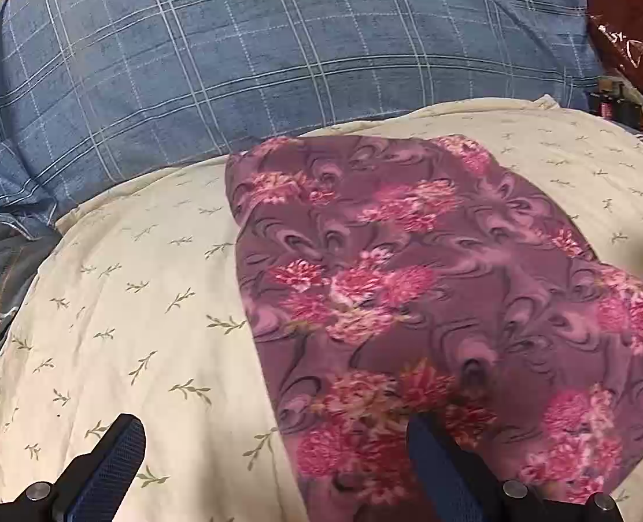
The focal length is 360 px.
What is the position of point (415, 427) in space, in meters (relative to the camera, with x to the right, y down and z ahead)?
(0.030, 0.048, 0.096)

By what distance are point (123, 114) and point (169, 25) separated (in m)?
0.131

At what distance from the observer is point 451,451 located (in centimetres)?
8.0

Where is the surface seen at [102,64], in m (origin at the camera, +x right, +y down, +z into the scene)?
(-0.261, -0.266, 0.340)

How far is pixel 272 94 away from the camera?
0.411 meters

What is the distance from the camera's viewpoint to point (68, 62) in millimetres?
327

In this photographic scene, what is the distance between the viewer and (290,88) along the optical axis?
410mm

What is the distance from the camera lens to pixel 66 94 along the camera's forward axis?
343mm

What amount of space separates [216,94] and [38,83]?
258 millimetres

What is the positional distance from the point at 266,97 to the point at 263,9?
4.74 inches

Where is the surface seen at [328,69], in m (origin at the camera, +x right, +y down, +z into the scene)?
(0.017, -0.242, 0.401)

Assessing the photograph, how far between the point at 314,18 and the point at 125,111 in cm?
26.1

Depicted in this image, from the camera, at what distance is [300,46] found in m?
0.380

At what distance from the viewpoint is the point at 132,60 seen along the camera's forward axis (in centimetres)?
34.8

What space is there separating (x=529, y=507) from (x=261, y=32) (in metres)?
0.467

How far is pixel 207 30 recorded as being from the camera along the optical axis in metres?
0.351

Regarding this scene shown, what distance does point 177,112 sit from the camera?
1.304 ft

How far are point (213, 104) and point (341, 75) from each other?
163 millimetres
